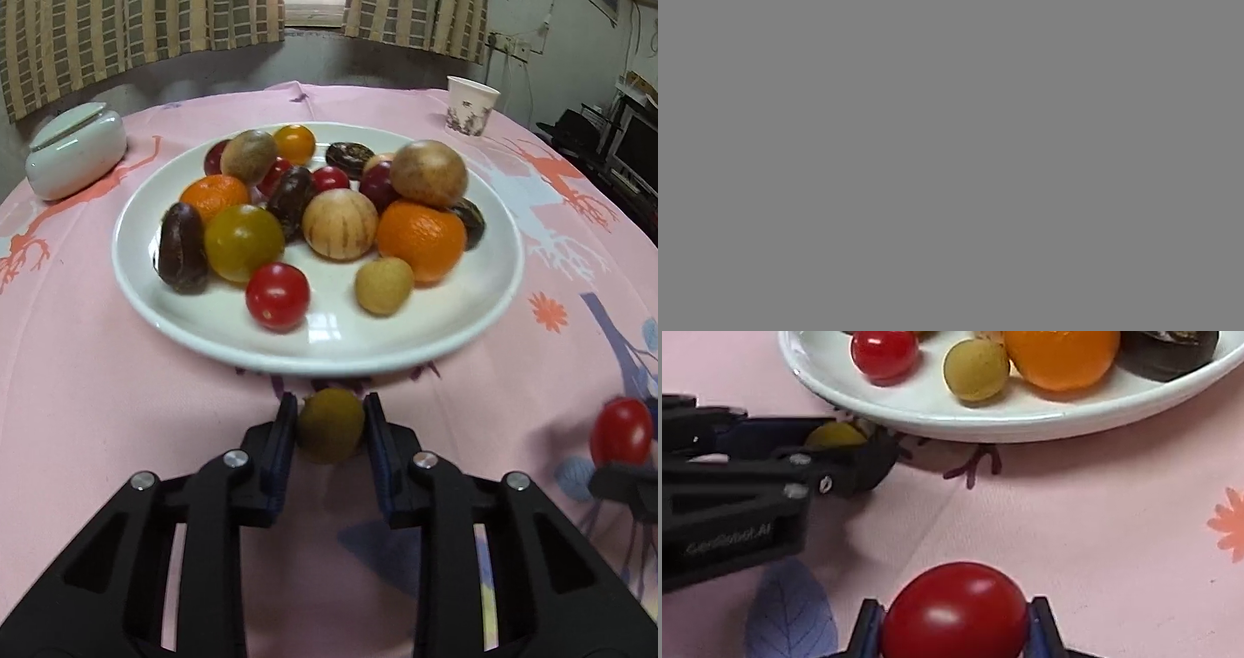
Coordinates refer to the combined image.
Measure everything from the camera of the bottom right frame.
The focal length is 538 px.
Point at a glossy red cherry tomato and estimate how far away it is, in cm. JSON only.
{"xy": [954, 628], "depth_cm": 10.5}
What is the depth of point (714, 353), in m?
0.321
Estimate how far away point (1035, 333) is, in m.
0.196
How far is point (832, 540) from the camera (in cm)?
20.1
